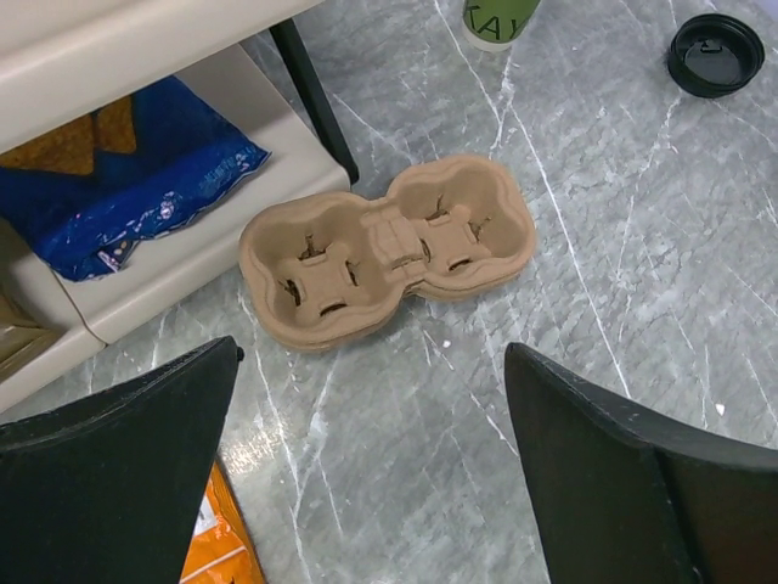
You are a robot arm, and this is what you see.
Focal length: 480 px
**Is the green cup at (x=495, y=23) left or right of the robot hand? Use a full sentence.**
The green cup at (x=495, y=23) is positioned to the gripper's right.

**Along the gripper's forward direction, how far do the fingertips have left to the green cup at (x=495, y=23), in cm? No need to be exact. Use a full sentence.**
Moving straight along its axis, the tool tip reaches the level of the green cup at (x=495, y=23) after 42 cm.

